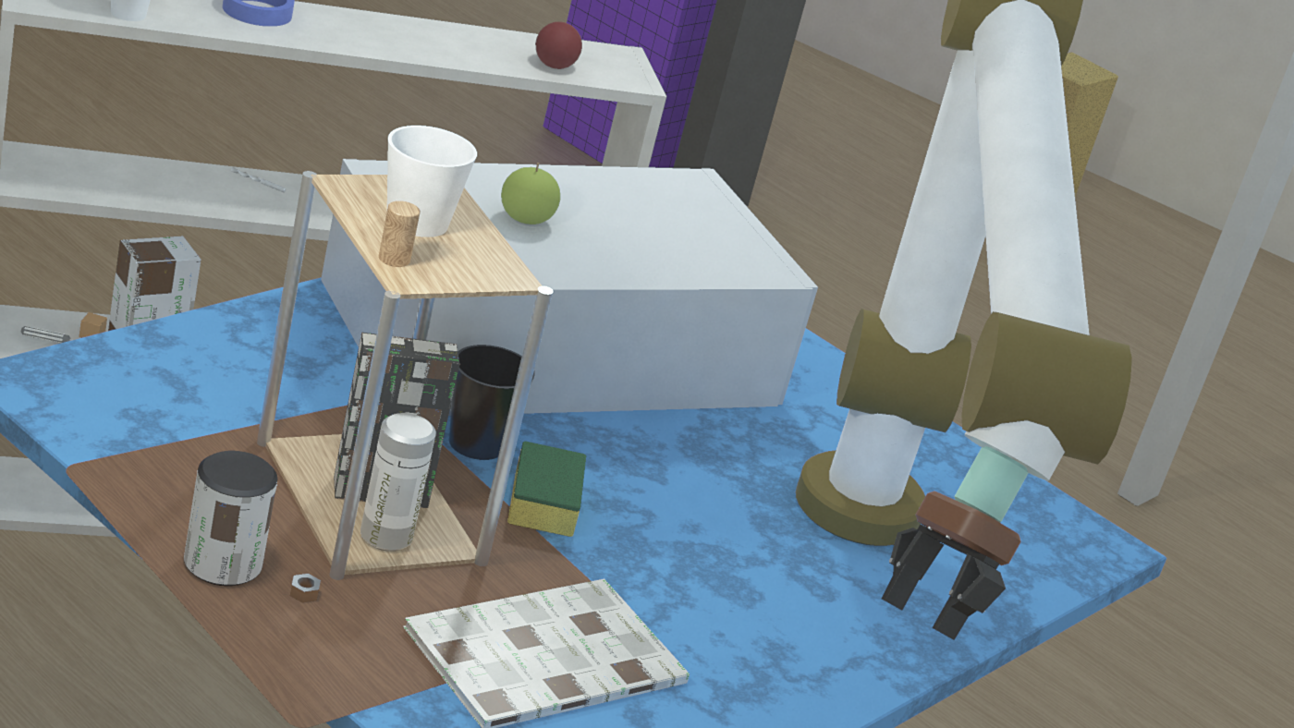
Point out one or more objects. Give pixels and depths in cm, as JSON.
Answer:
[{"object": "sponge", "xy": [547, 489], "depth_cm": 231.5}, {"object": "can", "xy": [230, 517], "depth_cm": 207.1}]

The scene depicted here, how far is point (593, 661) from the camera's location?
83.77 inches

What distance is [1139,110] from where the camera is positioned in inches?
216.19

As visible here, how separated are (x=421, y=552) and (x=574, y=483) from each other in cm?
19.4

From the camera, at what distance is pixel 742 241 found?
2647 mm

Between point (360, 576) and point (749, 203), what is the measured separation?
289.4cm

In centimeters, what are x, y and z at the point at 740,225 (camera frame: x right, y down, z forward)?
(11.2, -16.6, 268.3)

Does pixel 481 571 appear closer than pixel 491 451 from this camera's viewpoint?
Yes

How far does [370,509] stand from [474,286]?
275 mm

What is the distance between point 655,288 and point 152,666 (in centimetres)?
109.4

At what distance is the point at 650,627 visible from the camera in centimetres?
221.4

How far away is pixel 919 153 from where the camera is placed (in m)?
5.451

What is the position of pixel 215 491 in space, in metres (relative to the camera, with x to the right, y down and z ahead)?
(-0.396, 0.117, 2.060)

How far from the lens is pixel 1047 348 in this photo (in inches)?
75.35

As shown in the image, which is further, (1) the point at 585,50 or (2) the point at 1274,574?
(2) the point at 1274,574

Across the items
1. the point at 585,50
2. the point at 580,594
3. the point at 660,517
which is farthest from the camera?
the point at 585,50

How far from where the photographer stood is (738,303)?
254.8 centimetres

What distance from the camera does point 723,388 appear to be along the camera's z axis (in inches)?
102.67
